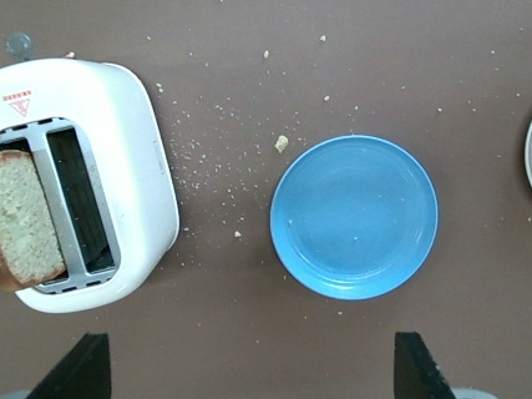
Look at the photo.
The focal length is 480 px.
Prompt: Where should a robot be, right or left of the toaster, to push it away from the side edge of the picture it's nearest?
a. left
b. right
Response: a. left

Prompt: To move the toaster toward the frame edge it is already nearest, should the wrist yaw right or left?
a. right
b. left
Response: a. right

